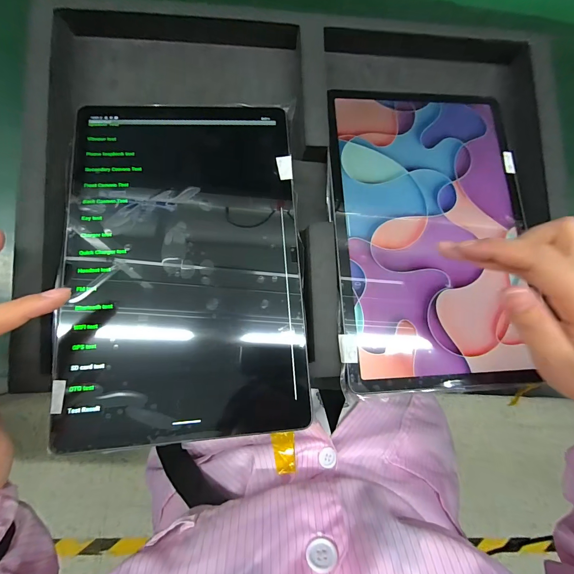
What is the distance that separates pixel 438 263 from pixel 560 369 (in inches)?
3.97

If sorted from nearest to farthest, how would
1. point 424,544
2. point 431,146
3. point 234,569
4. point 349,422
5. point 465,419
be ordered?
point 234,569, point 424,544, point 431,146, point 349,422, point 465,419

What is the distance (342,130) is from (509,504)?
135.6cm

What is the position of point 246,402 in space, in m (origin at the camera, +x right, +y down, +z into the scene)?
(-0.027, 0.079, 0.208)

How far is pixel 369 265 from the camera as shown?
240mm

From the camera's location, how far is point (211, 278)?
0.223m

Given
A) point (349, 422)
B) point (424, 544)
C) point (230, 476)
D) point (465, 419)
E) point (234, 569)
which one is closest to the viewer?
point (234, 569)

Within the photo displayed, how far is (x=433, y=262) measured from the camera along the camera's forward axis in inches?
9.66

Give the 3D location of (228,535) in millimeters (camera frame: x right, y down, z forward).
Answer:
(-38, 161, 199)

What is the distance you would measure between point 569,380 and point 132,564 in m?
0.287

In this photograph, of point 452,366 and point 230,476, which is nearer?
point 452,366

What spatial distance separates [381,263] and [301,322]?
80mm

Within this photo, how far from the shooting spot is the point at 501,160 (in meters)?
0.271

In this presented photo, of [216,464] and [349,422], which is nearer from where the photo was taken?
[216,464]

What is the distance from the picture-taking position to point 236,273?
0.225 meters

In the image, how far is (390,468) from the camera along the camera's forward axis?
1.131ft

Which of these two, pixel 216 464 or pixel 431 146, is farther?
pixel 216 464

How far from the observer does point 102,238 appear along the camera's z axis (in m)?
0.223

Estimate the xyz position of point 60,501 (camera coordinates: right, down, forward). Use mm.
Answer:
(-621, 587, 841)

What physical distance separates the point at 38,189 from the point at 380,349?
274mm

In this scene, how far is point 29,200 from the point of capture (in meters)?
0.218

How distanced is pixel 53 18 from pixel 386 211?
29.7 centimetres

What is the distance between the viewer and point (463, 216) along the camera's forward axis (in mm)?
255
